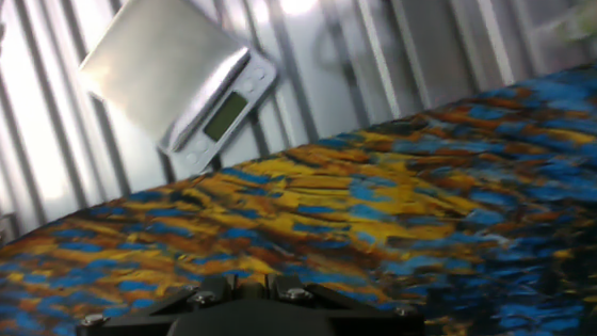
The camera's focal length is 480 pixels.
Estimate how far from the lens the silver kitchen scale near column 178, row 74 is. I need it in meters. Estimated at 0.358 meters.
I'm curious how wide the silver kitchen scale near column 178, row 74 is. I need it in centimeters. Around 12.2 centimeters, I'd say.
